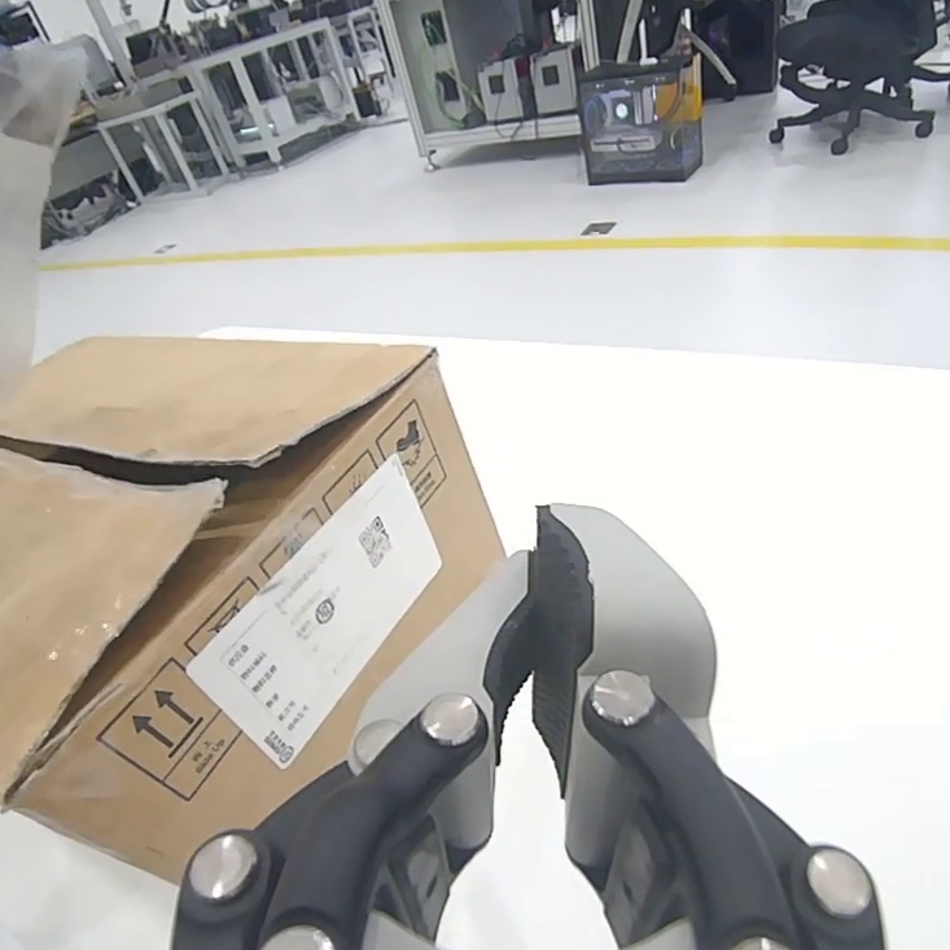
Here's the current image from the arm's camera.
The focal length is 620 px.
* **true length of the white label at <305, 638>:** 12.7 cm
